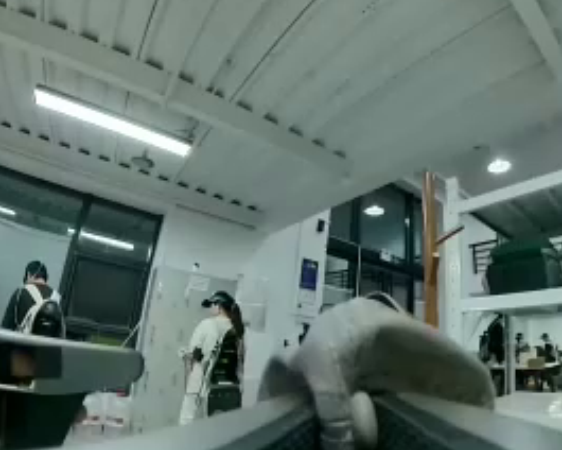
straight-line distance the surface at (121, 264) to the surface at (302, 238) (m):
2.4
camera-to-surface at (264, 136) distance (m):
2.5
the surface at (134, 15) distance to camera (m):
1.7
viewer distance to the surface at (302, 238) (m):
4.6
